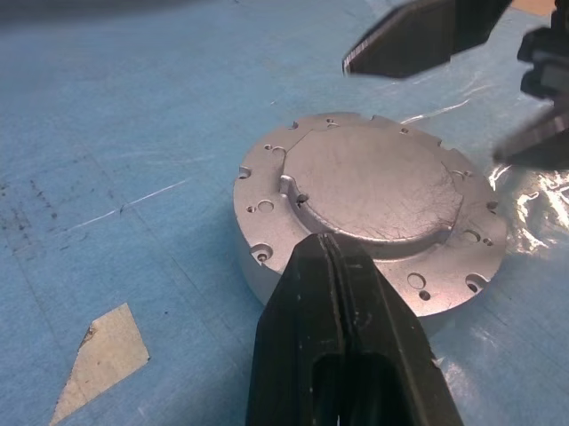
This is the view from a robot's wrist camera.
Is the motor housing located at (x=268, y=278) at less than 5 cm from the camera?
no
The lid located at (x=364, y=182) — depth? (Unit: cm) Roughly is fine.
12 cm
Compute the depth of point (x=284, y=47) in camera coordinates. (Unit: cm) Roughly is fine.
30 cm
How far do you reckon the motor housing located at (x=268, y=278) is from point (x=15, y=153)? (Unit: cm) Roughly is fine.
16 cm
